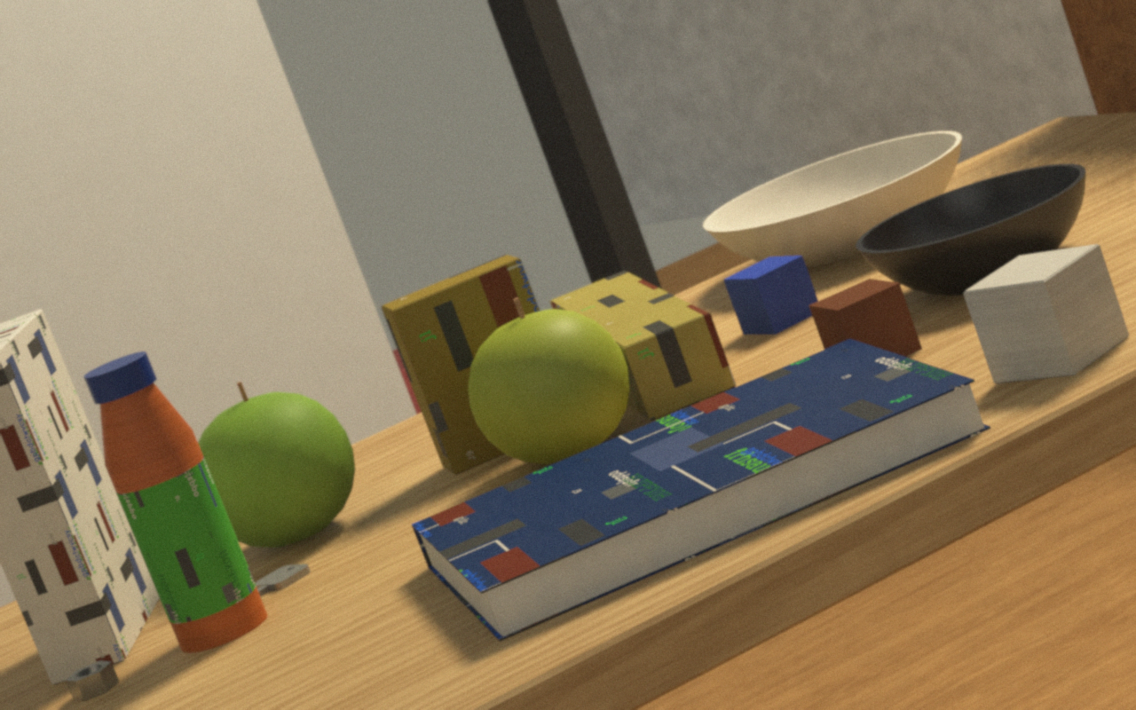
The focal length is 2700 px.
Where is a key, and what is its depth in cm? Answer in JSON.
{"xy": [282, 578], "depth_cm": 128.4}
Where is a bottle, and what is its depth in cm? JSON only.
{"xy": [173, 508], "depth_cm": 120.8}
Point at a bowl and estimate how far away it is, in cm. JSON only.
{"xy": [970, 213], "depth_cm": 142.0}
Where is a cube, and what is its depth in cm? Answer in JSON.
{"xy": [867, 318], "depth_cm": 127.1}
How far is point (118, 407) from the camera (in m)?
1.206
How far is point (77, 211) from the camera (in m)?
3.693
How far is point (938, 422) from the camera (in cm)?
111.0
